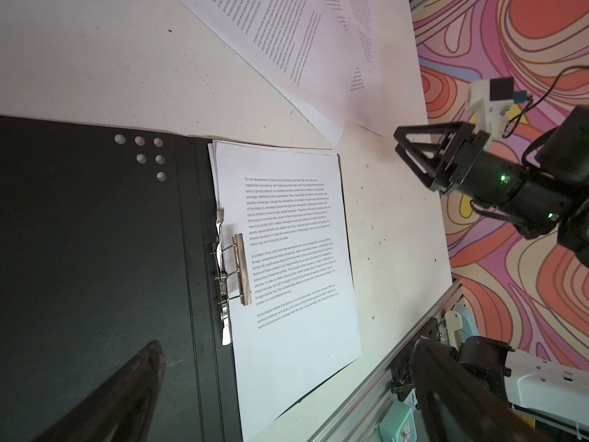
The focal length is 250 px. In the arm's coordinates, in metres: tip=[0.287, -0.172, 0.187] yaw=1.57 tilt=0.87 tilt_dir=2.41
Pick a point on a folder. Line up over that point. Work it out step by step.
Folder: at (62, 247)
Going straight down, the gripper lands at: (164, 297)
Error right in the picture ≈ -0.073 m
Error up in the picture ≈ 0.042 m
Picture right, in the arm's axes = (cos(yaw), sin(yaw)) = (cos(1.57), sin(1.57)) = (0.001, 1.000)
Picture up, in the arm's axes = (-sin(yaw), cos(yaw)) = (-1.000, 0.001)
Move = error right · picture right + error up · picture up = -0.073 · (0.001, 1.000) + 0.042 · (-1.000, 0.001) = (-0.042, -0.073) m
Goal = tip + move = (0.287, -0.172) + (-0.042, -0.073) = (0.245, -0.245) m
Distance to move = √((-0.042)² + (-0.073)²) = 0.084 m
Lined up already (within 0.02 m)? 0.084 ≥ 0.02, so no
